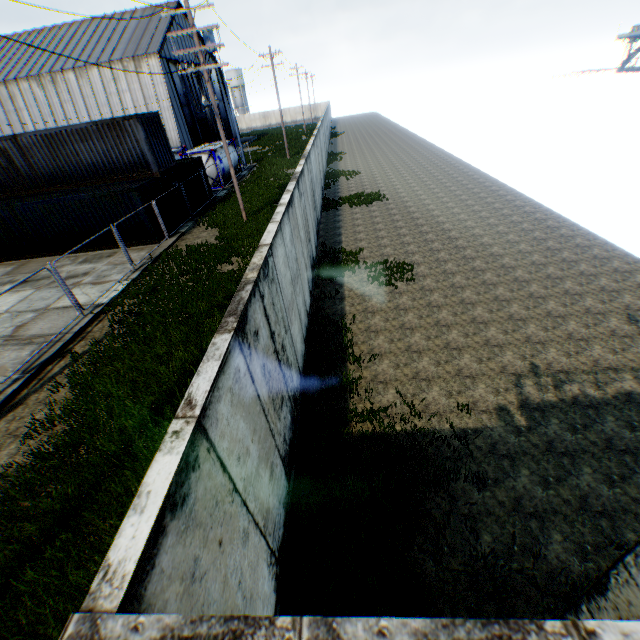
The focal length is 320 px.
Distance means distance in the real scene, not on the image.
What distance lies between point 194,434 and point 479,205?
18166 millimetres

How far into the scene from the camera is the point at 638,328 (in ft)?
26.4

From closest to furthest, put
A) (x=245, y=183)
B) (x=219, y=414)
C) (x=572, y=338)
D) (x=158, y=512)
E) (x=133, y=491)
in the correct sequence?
(x=158, y=512), (x=219, y=414), (x=133, y=491), (x=572, y=338), (x=245, y=183)

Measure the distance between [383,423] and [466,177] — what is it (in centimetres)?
2034

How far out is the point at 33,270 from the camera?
1708 cm

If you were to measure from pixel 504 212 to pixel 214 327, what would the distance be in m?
14.4

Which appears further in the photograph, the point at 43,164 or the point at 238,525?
the point at 43,164

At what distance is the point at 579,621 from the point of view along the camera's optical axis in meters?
1.42

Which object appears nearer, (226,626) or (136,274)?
(226,626)

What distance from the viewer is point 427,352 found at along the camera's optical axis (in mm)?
8352

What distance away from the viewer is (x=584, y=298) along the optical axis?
30.5ft

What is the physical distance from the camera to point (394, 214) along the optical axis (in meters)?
17.2

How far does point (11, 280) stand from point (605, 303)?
24.9m

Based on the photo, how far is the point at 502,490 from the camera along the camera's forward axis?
542cm

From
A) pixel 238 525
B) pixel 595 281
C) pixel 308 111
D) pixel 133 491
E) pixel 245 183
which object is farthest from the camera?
pixel 308 111

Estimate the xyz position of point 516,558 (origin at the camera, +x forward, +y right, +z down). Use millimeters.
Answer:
(4660, 2862, 3473)

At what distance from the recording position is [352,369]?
8.21m

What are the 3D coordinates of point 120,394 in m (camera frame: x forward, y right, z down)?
(8.16, -5.08, 1.90)

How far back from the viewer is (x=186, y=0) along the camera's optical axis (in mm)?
13430

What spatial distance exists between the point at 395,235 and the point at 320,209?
16.6ft

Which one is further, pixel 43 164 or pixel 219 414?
pixel 43 164

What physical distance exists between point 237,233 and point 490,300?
13.0 meters

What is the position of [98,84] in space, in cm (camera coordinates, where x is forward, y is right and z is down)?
(3628, -2511, -2670)
